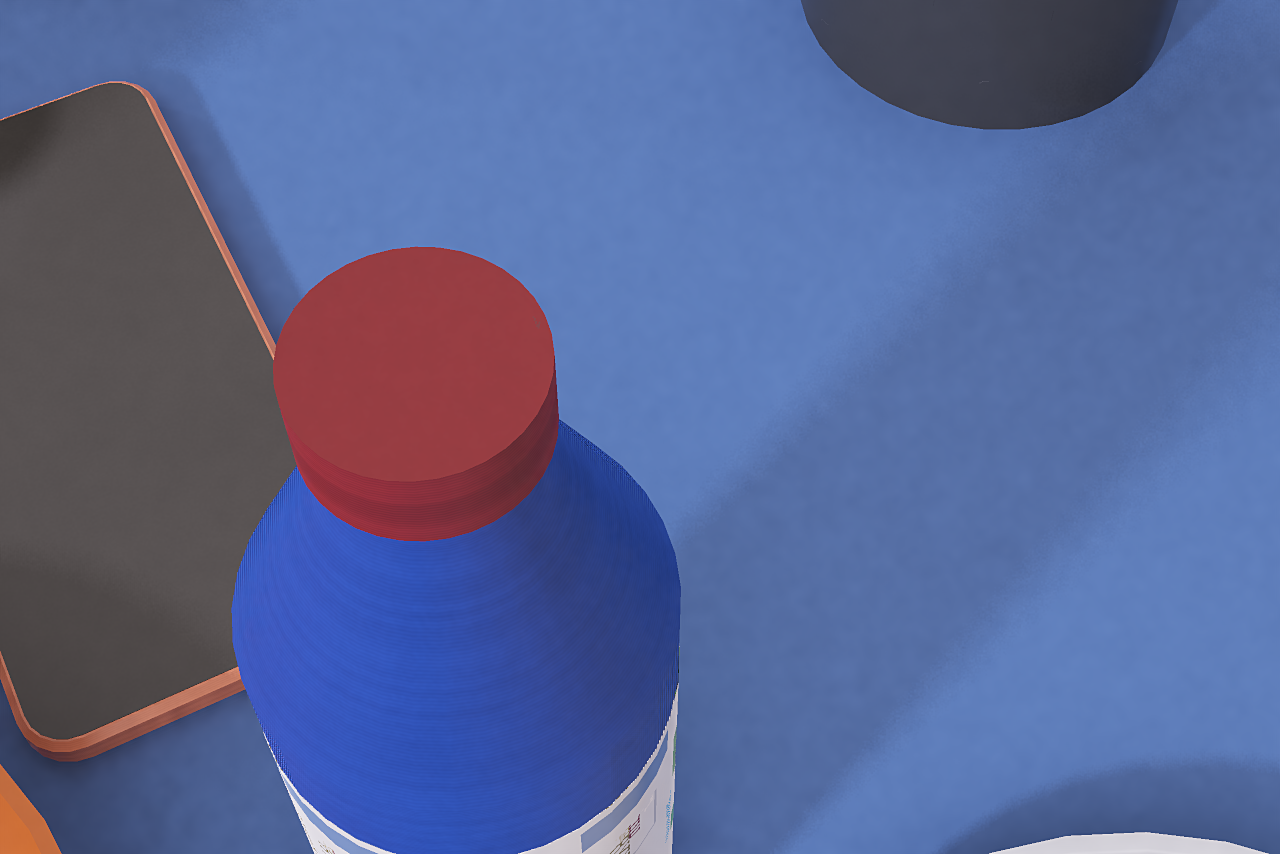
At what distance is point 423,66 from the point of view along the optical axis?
1.567 feet

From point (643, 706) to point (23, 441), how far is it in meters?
0.212

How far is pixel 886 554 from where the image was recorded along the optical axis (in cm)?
40.8

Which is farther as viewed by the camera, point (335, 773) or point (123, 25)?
point (123, 25)

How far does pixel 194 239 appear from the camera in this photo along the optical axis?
440 mm

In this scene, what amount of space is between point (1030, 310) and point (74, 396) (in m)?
0.210

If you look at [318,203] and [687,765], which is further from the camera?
[318,203]

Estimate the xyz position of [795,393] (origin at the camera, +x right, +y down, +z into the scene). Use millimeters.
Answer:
(34, -7, 428)

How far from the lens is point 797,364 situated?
0.432m

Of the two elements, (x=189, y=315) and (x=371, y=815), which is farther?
(x=189, y=315)

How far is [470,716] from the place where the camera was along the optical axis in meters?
0.233

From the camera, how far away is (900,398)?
428 mm

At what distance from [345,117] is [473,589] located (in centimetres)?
26.8

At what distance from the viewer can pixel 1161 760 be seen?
1.259 feet

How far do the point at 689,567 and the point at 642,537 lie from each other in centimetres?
15.7

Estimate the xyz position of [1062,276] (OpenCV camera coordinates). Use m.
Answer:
(0.096, -0.034, 0.445)

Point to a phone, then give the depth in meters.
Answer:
(122, 427), 0.414 meters

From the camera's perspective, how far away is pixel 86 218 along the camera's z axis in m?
0.443
